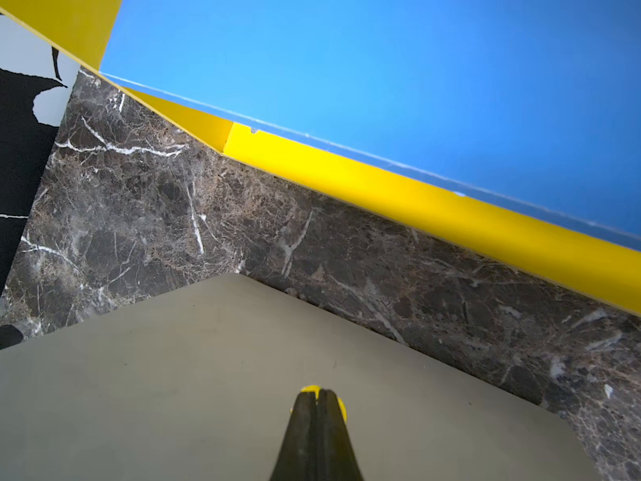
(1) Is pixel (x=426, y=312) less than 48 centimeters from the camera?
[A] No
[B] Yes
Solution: B
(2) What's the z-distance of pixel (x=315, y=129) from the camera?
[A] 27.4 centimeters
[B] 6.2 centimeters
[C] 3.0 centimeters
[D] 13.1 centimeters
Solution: D
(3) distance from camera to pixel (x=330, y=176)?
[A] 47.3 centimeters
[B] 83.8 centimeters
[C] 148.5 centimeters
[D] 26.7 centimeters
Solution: D
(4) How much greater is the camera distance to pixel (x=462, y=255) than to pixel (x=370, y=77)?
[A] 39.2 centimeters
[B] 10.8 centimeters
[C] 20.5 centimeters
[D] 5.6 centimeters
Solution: B
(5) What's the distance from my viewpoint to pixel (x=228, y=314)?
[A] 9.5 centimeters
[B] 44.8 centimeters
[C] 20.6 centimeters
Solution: C
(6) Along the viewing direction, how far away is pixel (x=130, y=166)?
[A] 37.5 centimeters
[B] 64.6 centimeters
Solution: A
